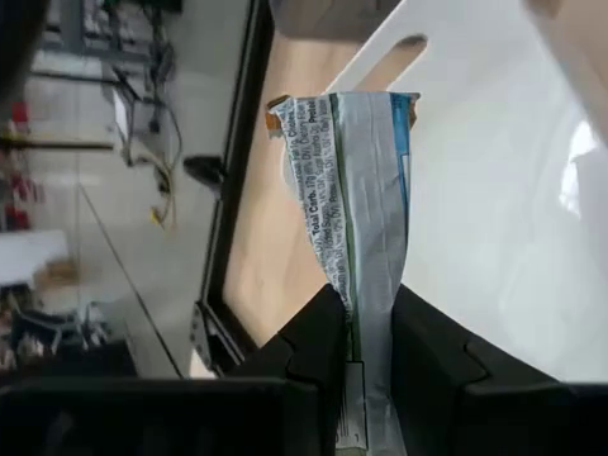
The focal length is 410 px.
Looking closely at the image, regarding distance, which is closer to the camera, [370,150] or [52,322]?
[370,150]

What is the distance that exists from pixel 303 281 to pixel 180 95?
8.070 ft

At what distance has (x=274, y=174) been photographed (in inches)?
14.60

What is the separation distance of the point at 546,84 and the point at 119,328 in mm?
4580

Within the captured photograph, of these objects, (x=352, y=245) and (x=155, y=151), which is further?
(x=155, y=151)

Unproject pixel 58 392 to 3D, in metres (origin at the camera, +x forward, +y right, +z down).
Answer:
(0.036, -0.021, 0.014)

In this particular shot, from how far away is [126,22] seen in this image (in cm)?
248.5

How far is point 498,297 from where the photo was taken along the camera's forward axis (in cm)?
20.3

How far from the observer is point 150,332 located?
11.436 ft

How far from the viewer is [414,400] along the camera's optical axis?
0.077 m

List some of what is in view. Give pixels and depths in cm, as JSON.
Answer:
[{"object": "blue-and-silver bar", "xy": [356, 190], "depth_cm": 9.4}, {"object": "white bin", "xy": [516, 217], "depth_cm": 19.3}]

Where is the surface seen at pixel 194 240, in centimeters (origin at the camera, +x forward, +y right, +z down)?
(264.8, -69.1, 7.7)

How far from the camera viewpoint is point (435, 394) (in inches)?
2.60

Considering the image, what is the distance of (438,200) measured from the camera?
0.221 metres

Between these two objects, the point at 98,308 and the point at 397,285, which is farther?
the point at 98,308

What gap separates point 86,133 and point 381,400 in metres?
4.226

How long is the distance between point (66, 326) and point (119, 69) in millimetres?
2894

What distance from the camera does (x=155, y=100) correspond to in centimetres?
286.3
